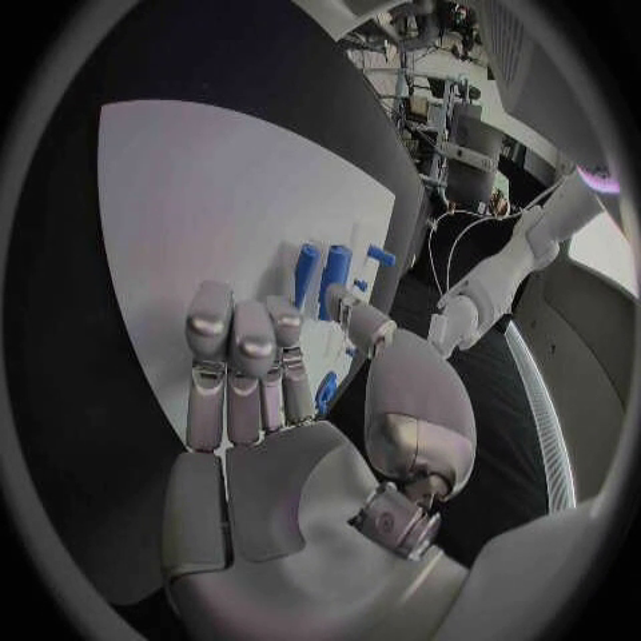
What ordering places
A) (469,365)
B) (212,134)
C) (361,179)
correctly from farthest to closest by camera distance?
(469,365) > (361,179) > (212,134)

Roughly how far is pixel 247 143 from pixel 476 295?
44.3 centimetres

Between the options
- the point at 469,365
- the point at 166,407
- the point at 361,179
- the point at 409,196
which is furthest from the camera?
the point at 469,365

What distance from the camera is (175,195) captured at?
0.207 ft

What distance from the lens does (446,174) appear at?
33.41 inches

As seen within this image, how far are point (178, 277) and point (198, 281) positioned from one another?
13 millimetres

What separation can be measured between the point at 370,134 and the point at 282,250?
0.555 ft

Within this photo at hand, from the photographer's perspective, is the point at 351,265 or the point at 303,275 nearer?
the point at 303,275

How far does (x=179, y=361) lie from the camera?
0.095 m

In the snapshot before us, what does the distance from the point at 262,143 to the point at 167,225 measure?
0.221 ft

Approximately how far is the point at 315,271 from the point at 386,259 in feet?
0.413

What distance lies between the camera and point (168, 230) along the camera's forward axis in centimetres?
6.7

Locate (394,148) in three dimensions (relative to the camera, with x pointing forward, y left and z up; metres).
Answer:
(0.232, -0.130, 0.228)

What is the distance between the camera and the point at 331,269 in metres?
0.162

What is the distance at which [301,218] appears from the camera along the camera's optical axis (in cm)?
13.8

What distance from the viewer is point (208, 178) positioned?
0.073m

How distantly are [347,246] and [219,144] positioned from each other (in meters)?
0.170

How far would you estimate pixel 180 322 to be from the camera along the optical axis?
89 millimetres

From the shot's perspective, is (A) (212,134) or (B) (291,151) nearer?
(A) (212,134)

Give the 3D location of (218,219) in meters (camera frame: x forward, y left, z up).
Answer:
(0.087, 0.056, 0.045)

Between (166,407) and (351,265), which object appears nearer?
(166,407)

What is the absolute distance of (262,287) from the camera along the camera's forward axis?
0.134m

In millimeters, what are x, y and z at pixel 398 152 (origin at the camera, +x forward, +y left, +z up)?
(249, -146, 238)
